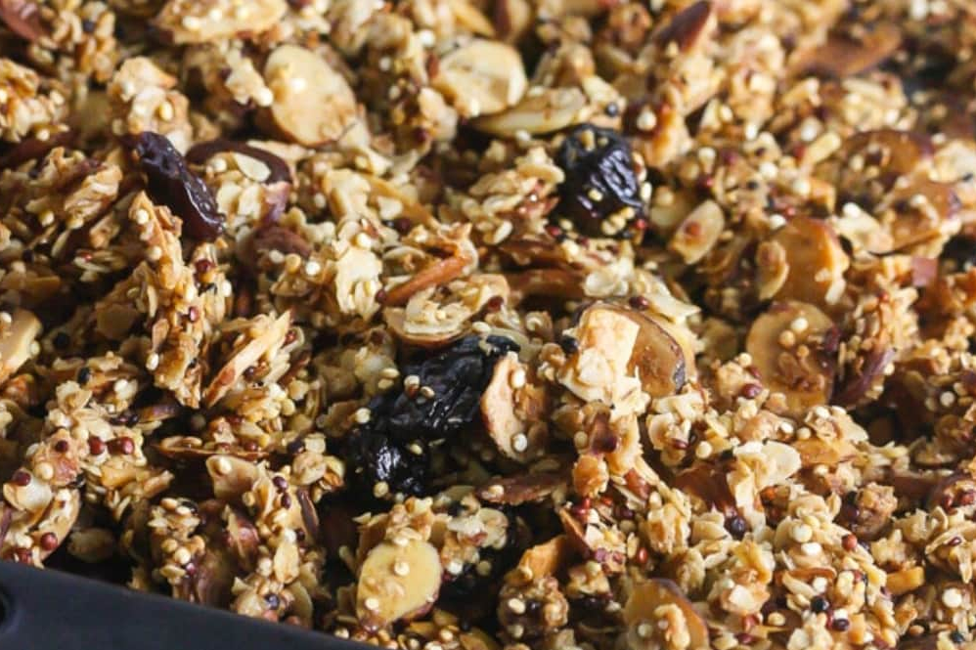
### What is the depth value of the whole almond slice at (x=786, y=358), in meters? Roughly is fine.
0.25 meters

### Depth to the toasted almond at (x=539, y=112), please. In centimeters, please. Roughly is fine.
27 centimeters

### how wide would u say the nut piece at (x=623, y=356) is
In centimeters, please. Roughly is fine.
1 centimeter

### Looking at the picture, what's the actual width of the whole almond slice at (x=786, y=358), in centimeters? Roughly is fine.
1 centimeter

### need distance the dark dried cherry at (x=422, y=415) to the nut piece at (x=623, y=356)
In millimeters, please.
25 millimeters

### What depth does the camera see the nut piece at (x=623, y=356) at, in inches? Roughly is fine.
9 inches

